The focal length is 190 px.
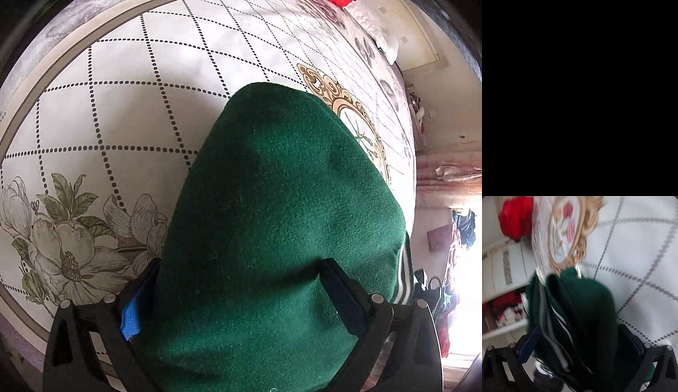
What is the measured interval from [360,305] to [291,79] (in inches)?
10.41

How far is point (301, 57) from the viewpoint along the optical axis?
0.716ft

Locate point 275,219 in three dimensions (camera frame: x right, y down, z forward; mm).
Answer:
(15, 7, 89)

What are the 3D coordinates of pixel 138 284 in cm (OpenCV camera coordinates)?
(-5.4, 4.1, 7.8)

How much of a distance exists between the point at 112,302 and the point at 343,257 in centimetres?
14.5

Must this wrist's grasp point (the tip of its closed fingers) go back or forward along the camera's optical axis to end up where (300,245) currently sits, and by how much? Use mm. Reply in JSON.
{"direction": "back", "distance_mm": 35}

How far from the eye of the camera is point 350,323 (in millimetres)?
67

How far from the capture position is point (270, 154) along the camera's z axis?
0.090 metres

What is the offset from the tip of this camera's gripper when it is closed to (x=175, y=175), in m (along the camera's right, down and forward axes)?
(-0.057, -0.060, 0.015)

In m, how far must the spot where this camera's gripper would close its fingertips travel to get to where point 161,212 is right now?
0.074

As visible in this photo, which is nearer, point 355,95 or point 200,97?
point 200,97

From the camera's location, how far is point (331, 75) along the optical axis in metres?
0.255

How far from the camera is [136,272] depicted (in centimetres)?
12.8

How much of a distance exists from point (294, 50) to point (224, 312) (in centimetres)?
34.6

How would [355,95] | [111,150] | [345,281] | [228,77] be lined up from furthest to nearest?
[355,95] → [228,77] → [111,150] → [345,281]

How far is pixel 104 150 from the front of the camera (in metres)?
0.115

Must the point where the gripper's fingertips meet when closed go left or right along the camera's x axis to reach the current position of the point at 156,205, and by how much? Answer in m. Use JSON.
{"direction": "left", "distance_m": 0.072}

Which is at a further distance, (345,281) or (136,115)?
(136,115)

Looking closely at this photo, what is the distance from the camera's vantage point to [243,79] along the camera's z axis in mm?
175

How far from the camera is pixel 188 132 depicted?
150 millimetres

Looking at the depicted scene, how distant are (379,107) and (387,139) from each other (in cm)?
10.3

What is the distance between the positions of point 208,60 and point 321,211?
19.2 centimetres

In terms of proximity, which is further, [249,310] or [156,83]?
[156,83]

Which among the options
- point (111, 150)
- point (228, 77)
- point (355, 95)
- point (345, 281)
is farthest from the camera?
point (355, 95)

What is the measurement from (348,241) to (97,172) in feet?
0.662

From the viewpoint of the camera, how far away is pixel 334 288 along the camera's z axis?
0.284ft

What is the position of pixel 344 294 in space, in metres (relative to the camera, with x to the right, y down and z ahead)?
(0.052, 0.046, 0.077)
